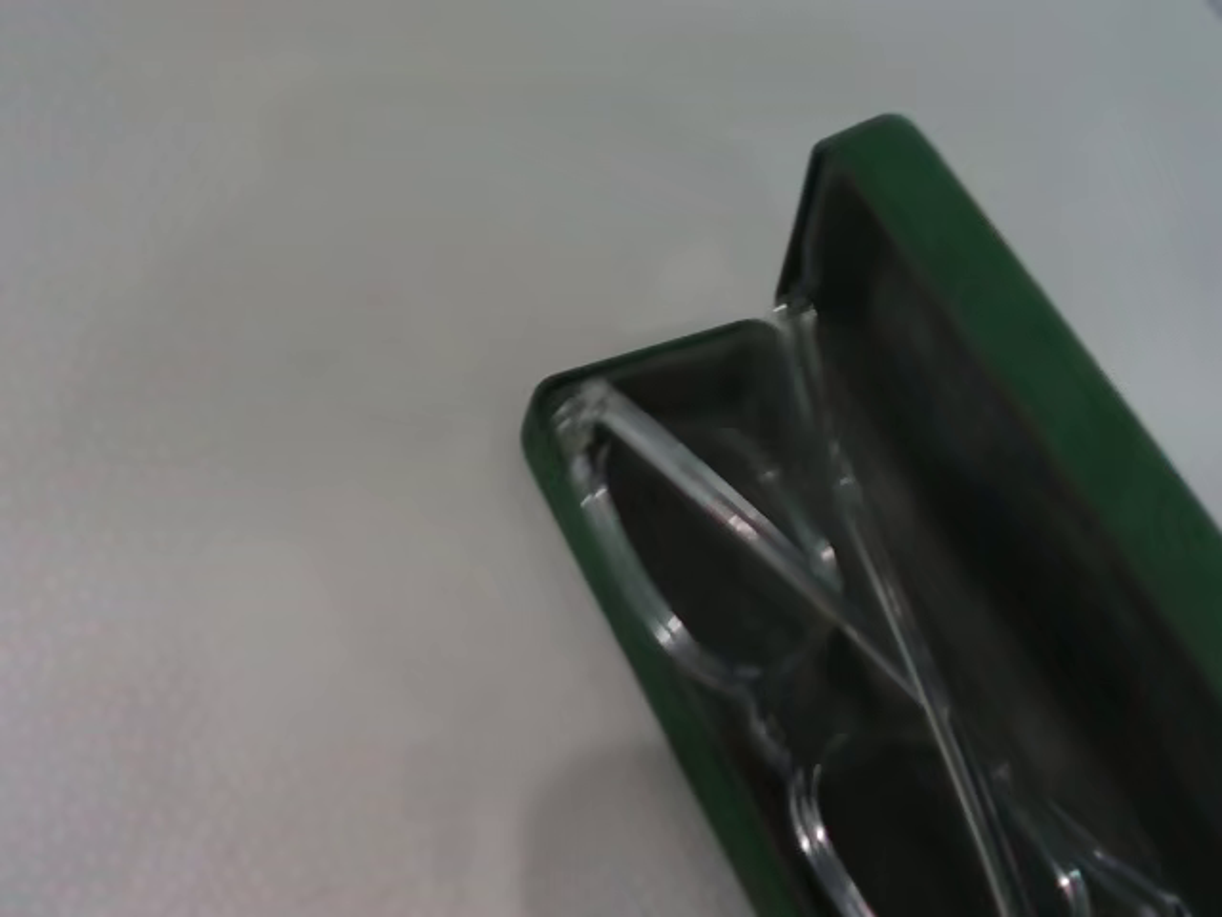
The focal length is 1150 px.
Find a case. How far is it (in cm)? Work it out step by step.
Position in the image: (993, 251)
Edge pixels: (655, 713), (1163, 456)
Size in pixels = √((1163 - 655)² + (713 - 456)²) = 569 px
Physical size ≈ 9.8 cm
Distance = focal length · physical size / size in pixels = 1150 · 9.8 / 569 = 19.8 cm
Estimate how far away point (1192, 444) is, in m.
0.30
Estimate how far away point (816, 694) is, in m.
0.22
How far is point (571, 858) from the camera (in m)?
0.20
